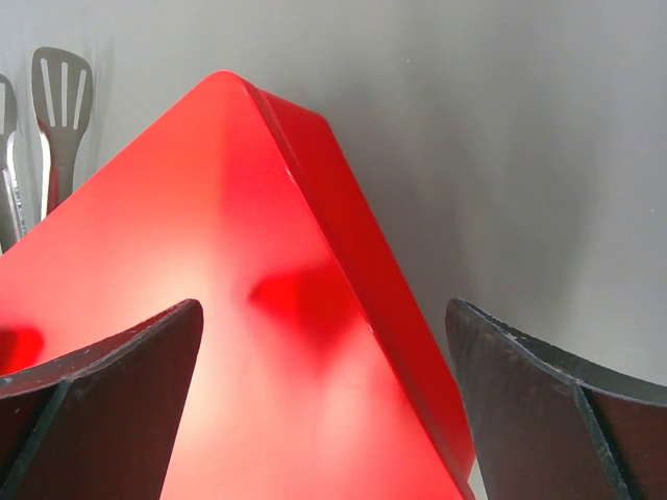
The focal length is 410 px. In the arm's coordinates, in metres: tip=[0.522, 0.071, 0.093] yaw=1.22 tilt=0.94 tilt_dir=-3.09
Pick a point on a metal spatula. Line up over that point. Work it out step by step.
Metal spatula: at (60, 73)
Where the gripper would land: (323, 308)
Gap right in the picture ≈ -0.244 m
Gap up in the picture ≈ 0.147 m
Picture right, in the arm's axes = (cos(yaw), sin(yaw)) = (cos(1.22), sin(1.22)) = (0.344, 0.939)
Picture up, in the arm's axes = (-sin(yaw), cos(yaw)) = (-0.939, 0.344)
Move = gap right * picture right + gap up * picture up = -0.244 * (0.344, 0.939) + 0.147 * (-0.939, 0.344) = (-0.222, -0.179) m
Goal = tip + move = (0.522, 0.071) + (-0.222, -0.179) = (0.300, -0.108) m
Distance to move = sqrt((-0.222)^2 + (-0.179)^2) = 0.285 m
Lined up before the move (within 0.02 m)? 0.285 >= 0.02, so no
